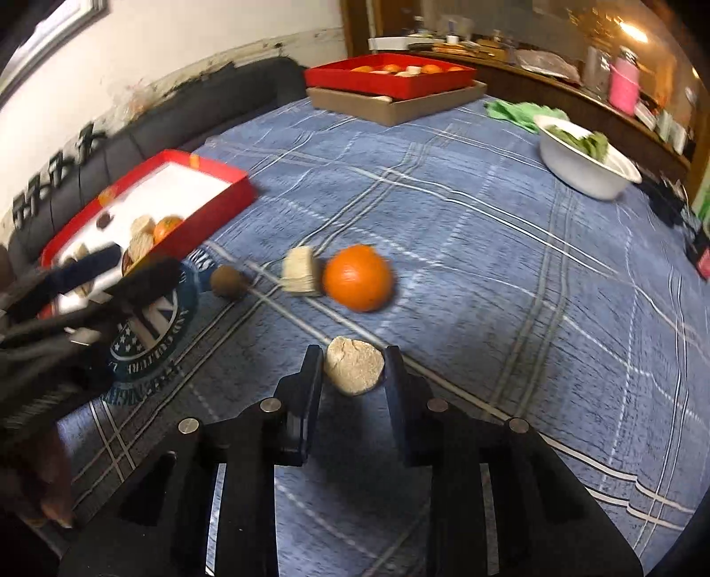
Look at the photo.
The distance from the camera to the spot at pixel (427, 157) is 25.1 centimeters.
Looking through the camera, the spot at pixel (325, 148) is about 28.9 centimeters away.
In terms of distance to the camera, between the spot at pixel (411, 206) and the spot at pixel (567, 377) the larger belongs to the spot at pixel (411, 206).
For the spot at pixel (478, 352) versus the spot at pixel (226, 325), closer to the camera is the spot at pixel (478, 352).
The z-distance from the camera to the spot at pixel (485, 396) is 11.3 centimeters.
Measured point to point, the spot at pixel (325, 148) and the spot at pixel (427, 157) are 12.0 centimeters apart.
